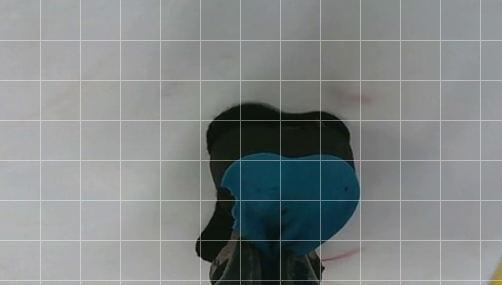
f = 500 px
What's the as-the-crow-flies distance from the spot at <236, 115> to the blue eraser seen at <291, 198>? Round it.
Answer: ~3 centimeters
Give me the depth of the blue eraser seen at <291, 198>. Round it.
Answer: ~12 centimeters
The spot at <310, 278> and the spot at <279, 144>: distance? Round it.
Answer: ~3 centimeters
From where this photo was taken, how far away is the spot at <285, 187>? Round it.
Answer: ~12 centimeters
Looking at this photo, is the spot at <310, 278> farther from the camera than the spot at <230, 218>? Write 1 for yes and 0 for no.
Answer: 0
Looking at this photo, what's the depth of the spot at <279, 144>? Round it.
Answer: ~12 centimeters
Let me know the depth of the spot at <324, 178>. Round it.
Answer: ~12 centimeters
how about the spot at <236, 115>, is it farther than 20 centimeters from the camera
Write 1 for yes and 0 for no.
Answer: 0
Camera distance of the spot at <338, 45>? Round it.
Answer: ~12 centimeters
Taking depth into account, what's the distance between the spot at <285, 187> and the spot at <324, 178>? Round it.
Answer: ~1 centimeter
